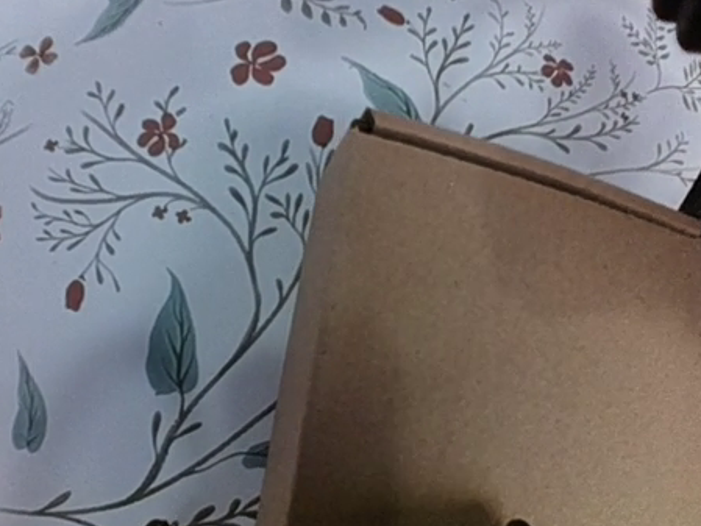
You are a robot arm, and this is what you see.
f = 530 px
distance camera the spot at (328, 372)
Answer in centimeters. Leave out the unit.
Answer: 8.9
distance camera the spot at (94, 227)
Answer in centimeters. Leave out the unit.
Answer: 13.2
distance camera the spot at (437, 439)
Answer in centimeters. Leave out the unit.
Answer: 9.2
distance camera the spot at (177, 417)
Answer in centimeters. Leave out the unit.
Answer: 13.0
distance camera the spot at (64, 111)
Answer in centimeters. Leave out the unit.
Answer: 13.4
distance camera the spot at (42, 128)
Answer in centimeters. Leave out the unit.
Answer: 13.2
